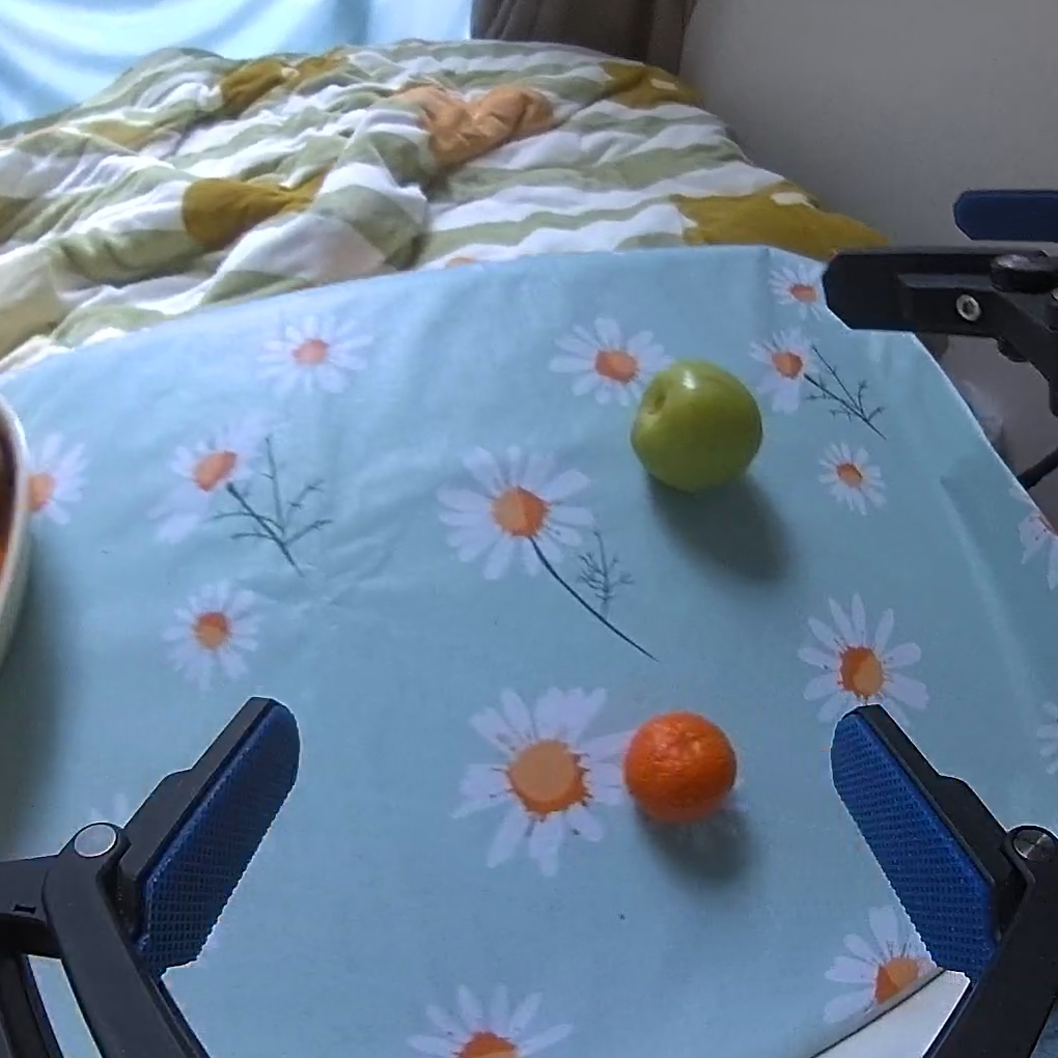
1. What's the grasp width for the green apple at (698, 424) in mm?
52 millimetres
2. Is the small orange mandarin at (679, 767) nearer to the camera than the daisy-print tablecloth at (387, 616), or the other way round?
the small orange mandarin
